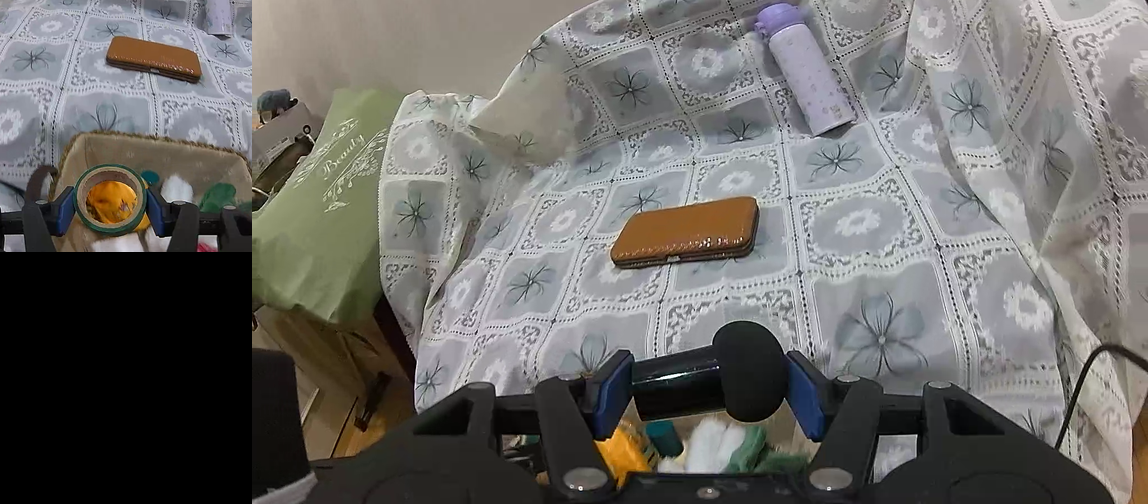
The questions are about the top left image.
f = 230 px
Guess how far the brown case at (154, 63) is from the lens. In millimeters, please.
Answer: The depth is 340 millimeters.
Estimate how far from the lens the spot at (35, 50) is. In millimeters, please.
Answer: Maybe 347 millimeters.
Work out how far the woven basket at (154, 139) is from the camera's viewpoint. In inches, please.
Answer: I'd say 10.5 inches.
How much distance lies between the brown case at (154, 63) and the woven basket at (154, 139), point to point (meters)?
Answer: The distance is about 0.133 meters.
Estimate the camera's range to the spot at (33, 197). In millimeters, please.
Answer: The depth is 160 millimeters.
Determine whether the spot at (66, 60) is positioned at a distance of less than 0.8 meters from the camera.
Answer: yes
